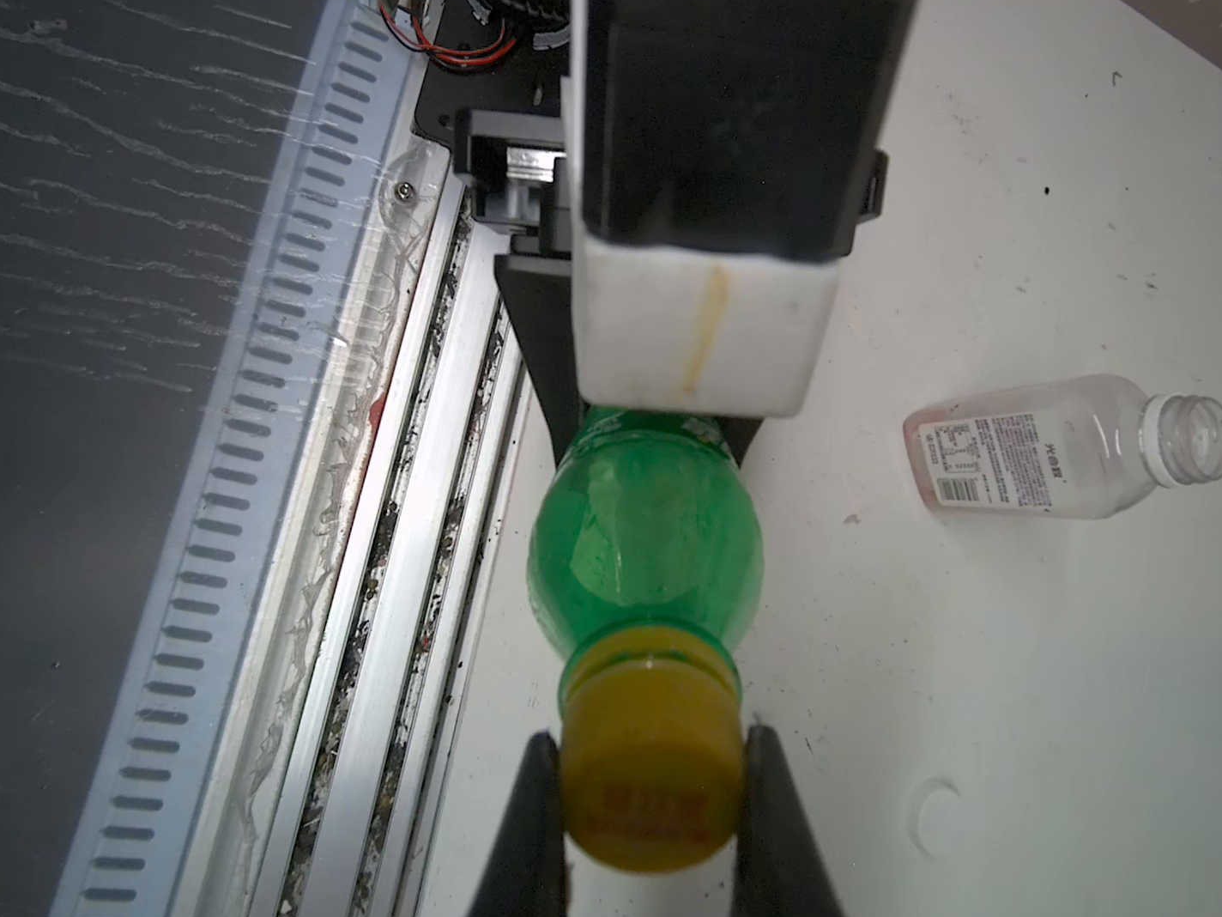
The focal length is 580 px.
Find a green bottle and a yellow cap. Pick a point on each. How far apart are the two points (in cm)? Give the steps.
Green bottle: pixel (630, 755), depth: about 8.2 cm
Yellow cap: pixel (652, 694), depth: about 8.6 cm
Difference across the image: about 0.7 cm
Depth difference = 8.6 - 8.2 = 0.4 cm
Straight-line distance = sqrt(difference across the image^2 + depth difference^2) = sqrt(0.7^2 + 0.4^2) = 0.8 cm
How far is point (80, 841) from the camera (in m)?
0.238
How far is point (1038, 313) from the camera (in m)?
0.444
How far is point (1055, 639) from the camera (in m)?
0.426
